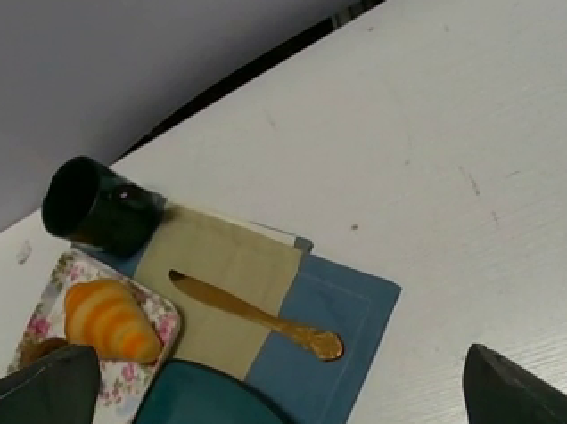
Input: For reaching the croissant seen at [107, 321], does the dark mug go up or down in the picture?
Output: down
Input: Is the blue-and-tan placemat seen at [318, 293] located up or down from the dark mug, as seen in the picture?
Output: down
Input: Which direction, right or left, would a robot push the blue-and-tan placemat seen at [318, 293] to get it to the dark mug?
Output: left
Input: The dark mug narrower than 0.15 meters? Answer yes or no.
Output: yes
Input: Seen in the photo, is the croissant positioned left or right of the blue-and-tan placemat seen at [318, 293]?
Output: left
